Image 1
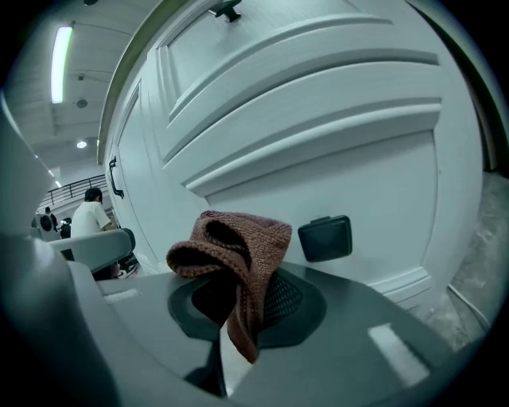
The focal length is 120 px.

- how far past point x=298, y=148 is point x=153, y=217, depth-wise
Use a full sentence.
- The depth offset of point x=153, y=217 relative to point x=298, y=148 is 114 millimeters.
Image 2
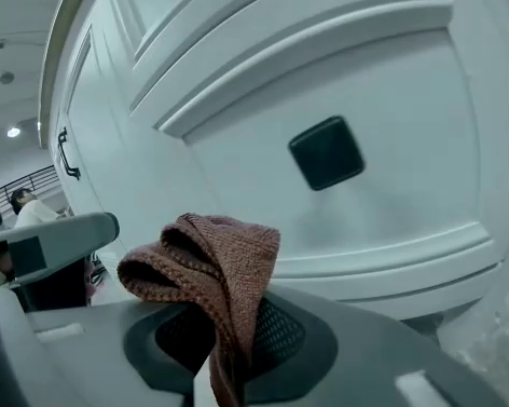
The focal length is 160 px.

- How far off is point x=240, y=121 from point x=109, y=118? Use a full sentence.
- As the crow flies, point x=109, y=118 to point x=240, y=121 is 179 millimeters.
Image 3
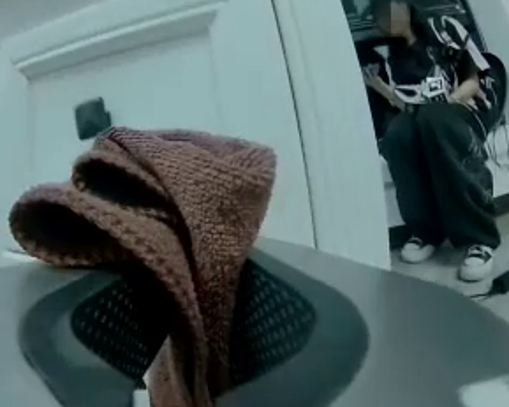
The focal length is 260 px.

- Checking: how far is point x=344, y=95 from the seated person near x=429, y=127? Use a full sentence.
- distance from point x=344, y=95 to the seated person near x=429, y=127 is roughly 731 millimeters
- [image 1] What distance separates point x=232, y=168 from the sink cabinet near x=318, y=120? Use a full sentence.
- distance from point x=232, y=168 to the sink cabinet near x=318, y=120 is roughly 64 millimeters
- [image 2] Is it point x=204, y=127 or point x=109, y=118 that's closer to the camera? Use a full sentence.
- Of point x=204, y=127 and point x=109, y=118, the one in front from the camera's view is point x=204, y=127.
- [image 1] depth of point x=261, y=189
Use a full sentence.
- Relative to the camera, point x=261, y=189 sits at a depth of 88 millimeters.
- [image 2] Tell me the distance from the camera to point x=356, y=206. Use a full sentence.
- In camera coordinates, point x=356, y=206 has a depth of 93 millimeters.
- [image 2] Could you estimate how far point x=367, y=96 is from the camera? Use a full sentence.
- Measured from the camera, point x=367, y=96 is 67 millimeters away.
